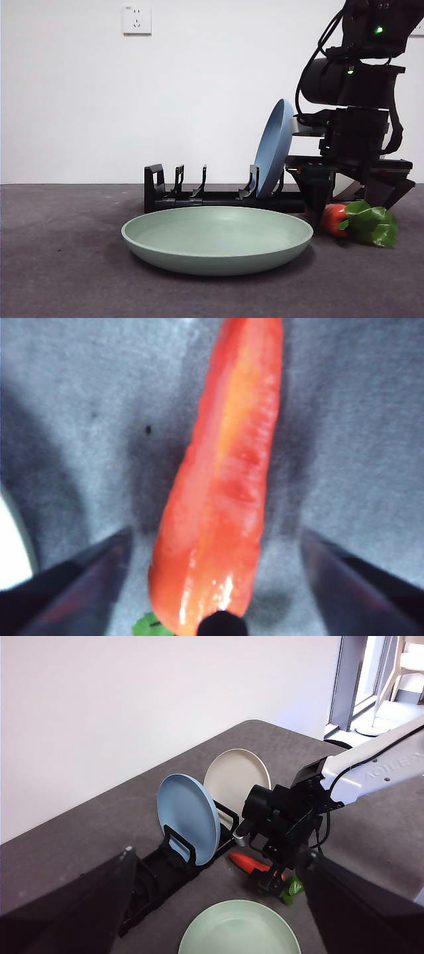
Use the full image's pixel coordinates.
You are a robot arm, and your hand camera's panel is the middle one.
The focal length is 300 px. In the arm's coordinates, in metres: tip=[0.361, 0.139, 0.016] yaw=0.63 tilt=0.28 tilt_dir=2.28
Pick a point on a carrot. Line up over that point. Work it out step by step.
Carrot: pixel (222, 477)
Going straight down, the gripper lands at: (216, 533)
Error right in the picture ≈ 0.001 m
Error up in the picture ≈ 0.027 m
Picture right, in the arm's axes = (cos(yaw), sin(yaw)) = (cos(0.63), sin(0.63)) = (0.808, 0.589)
Picture up, in the arm's axes = (-sin(yaw), cos(yaw)) = (-0.589, 0.808)
Move = error right × picture right + error up × picture up = 0.001 × (0.808, 0.589) + 0.027 × (-0.589, 0.808) = (-0.015, 0.022) m
New position = tip + move = (0.361, 0.139) + (-0.015, 0.022) = (0.346, 0.161) m
Distance to move = √((-0.015)² + 0.022²) = 0.027 m
Already lined up (within 0.02 m)? 0.027 ≥ 0.02, so no
